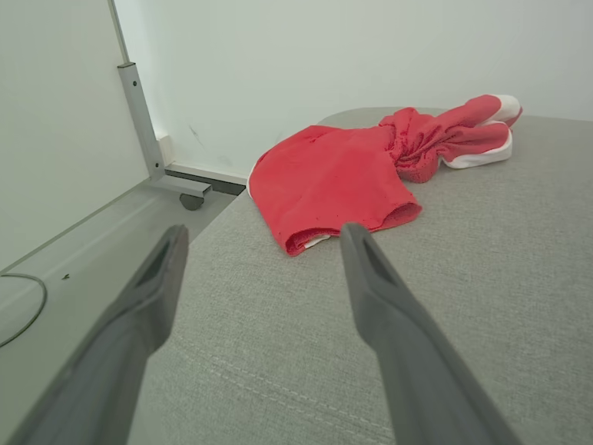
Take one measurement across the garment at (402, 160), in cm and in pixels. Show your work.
Actual span ≈ 25.0 cm
Opposite edges: (256, 204), (510, 129)
Span in pixels = √((510 − 256)² + (204 − 129)²) = 265 px
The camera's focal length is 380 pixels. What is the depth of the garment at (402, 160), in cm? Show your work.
Depth = focal length × actual span / span in pixels = 380 × 25.0 / 265 = 35.8 cm
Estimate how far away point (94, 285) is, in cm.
85.0
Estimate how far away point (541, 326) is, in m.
0.231
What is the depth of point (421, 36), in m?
0.661
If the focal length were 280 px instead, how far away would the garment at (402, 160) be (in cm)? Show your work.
Depth = focal length × actual span / span in pixels = 280 × 25.0 / 265 = 26.4 cm
